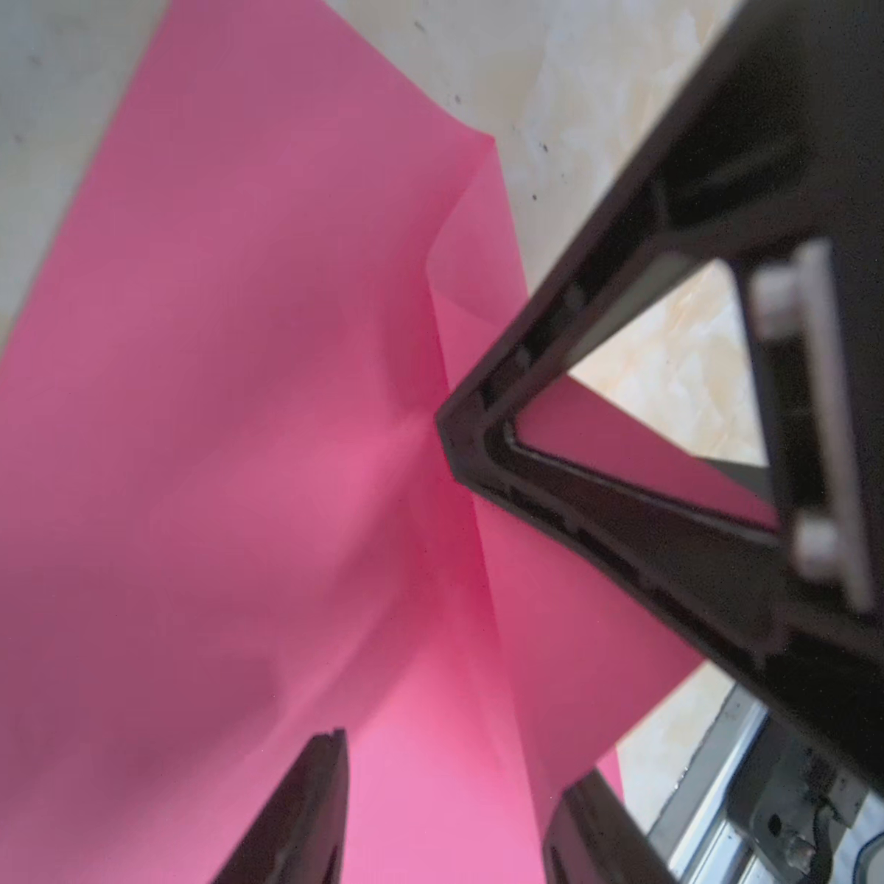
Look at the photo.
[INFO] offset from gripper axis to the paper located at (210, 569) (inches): 1.7 to the left, 1.0 up
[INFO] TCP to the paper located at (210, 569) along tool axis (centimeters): 1.8
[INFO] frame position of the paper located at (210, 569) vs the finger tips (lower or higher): higher
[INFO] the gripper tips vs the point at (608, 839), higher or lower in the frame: higher
